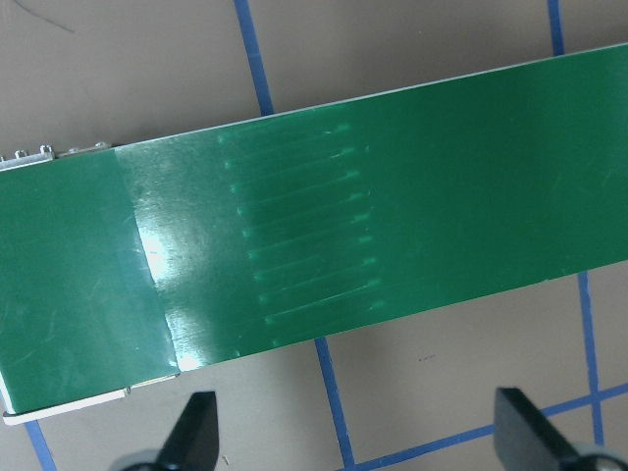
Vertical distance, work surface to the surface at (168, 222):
6.8 cm
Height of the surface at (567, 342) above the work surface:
0.0 cm
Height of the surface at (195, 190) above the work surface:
6.7 cm
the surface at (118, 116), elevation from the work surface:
0.0 cm
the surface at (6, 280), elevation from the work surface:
6.9 cm
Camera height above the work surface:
36.1 cm
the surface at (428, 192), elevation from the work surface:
6.8 cm
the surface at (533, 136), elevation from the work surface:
6.7 cm
